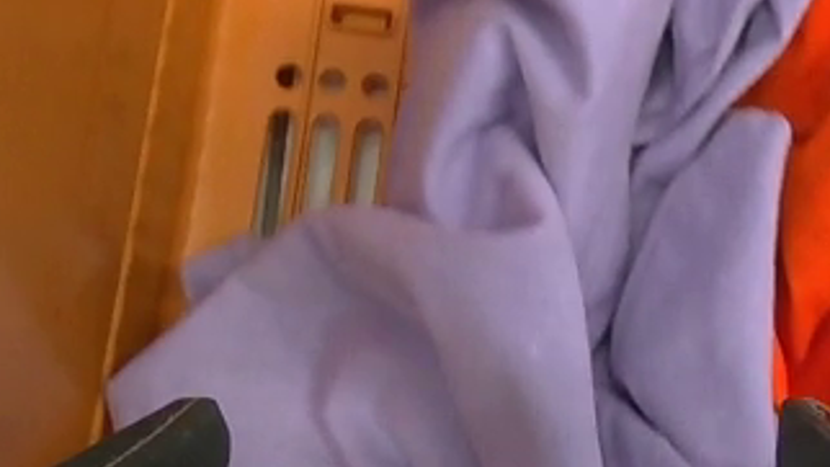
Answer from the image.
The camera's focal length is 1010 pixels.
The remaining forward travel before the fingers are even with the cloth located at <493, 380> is 4.8 centimetres.
